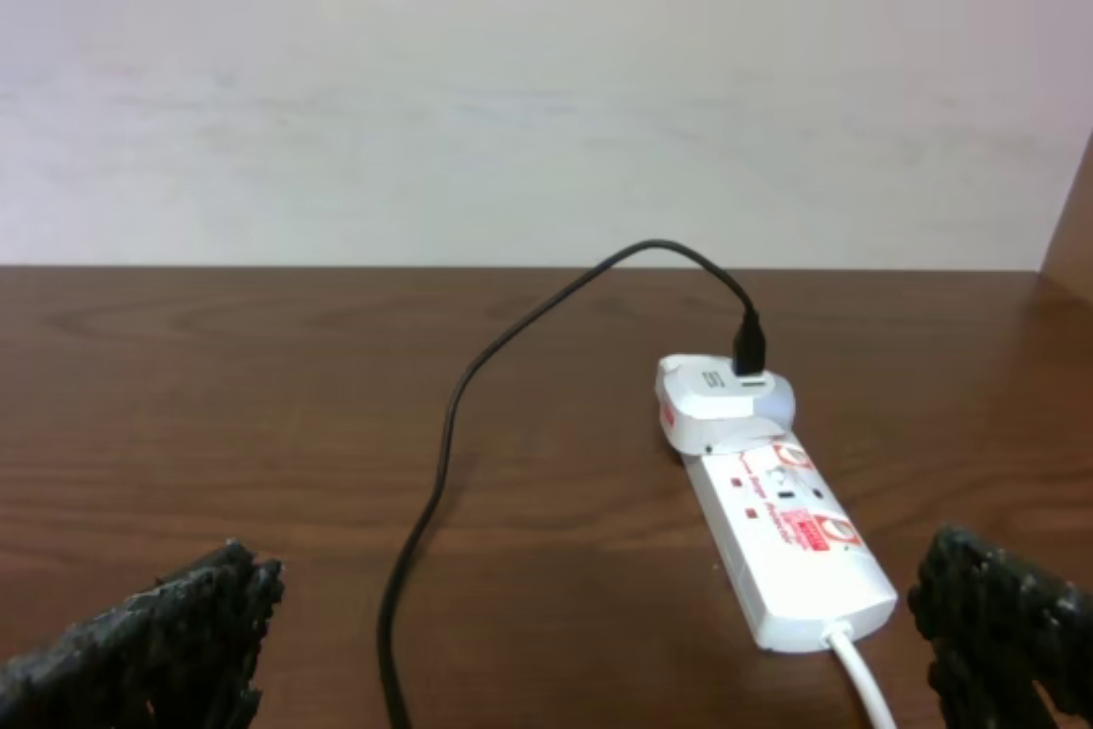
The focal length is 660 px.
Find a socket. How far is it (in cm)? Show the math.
Position in the image: (792, 537)
Edge pixels: (726, 566), (846, 517)
Size in the image = √((846 − 726)² + (566 − 517)²) = 130 px
Real size ≈ 6.5 cm
Depth = focal length × real size ÷ size in the image = 660 × 6.5 ÷ 130 = 33.0 cm
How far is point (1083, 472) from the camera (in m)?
0.404
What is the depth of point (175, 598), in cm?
7.8
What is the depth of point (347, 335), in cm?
50.7
